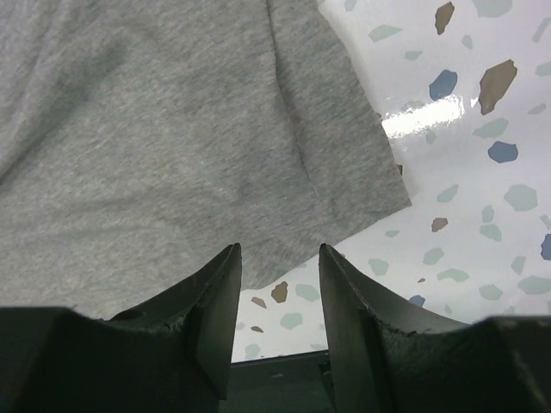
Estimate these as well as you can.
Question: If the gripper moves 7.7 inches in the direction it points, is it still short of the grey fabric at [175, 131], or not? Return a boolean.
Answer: false

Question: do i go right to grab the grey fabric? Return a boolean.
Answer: false

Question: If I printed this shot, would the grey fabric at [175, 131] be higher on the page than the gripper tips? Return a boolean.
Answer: true

